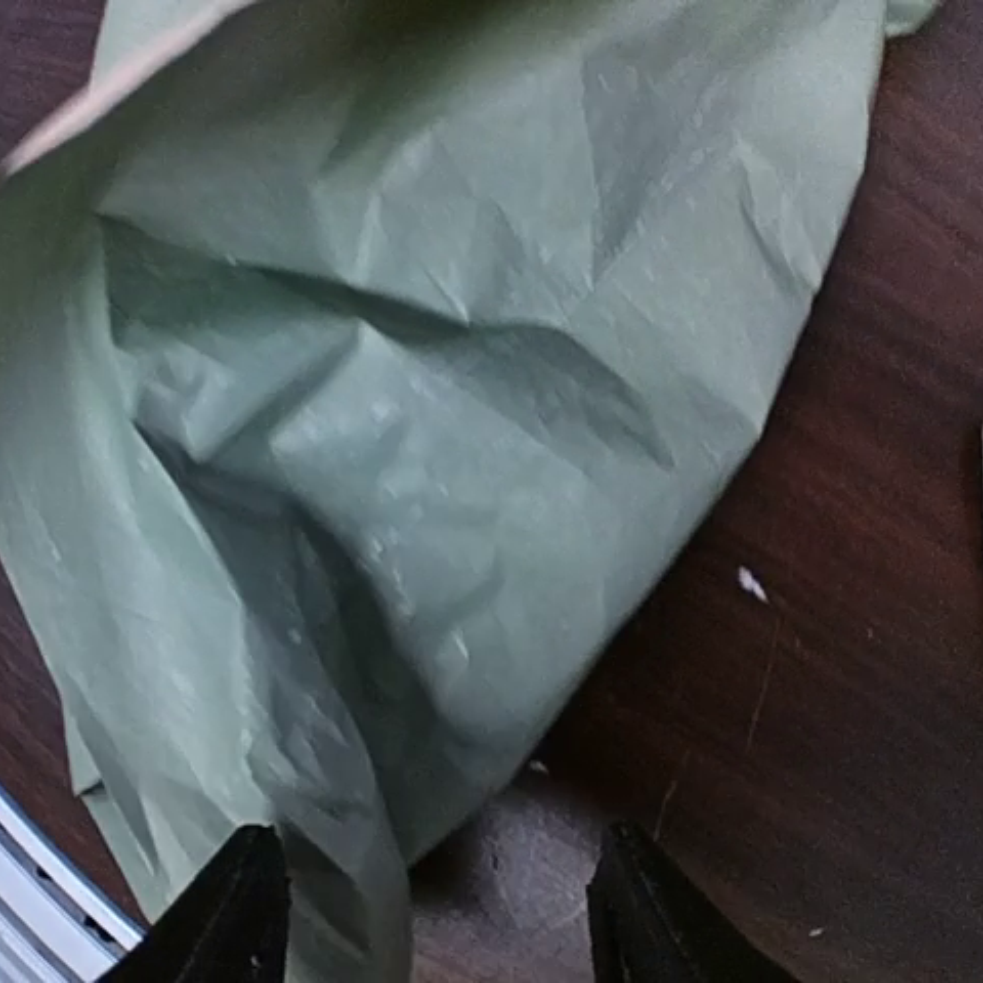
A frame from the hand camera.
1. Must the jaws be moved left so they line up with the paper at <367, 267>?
Yes
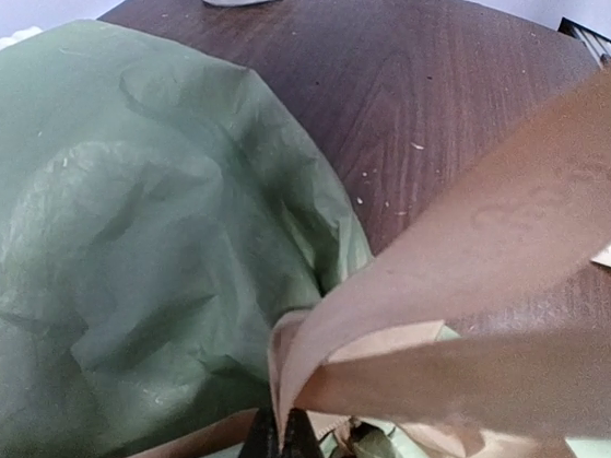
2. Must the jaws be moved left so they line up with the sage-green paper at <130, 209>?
Yes
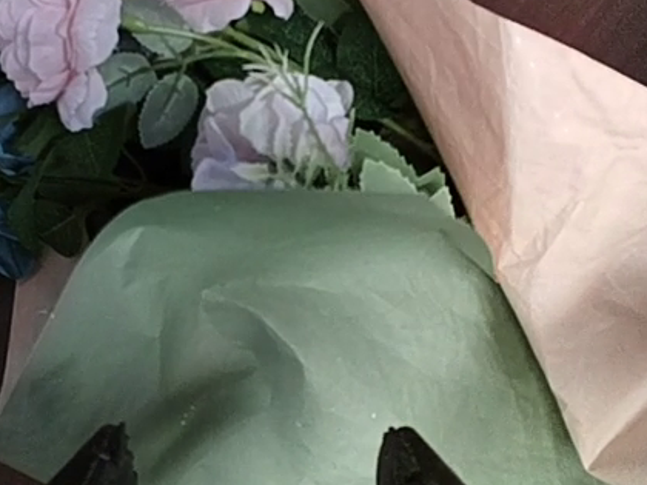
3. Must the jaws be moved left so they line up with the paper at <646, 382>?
No
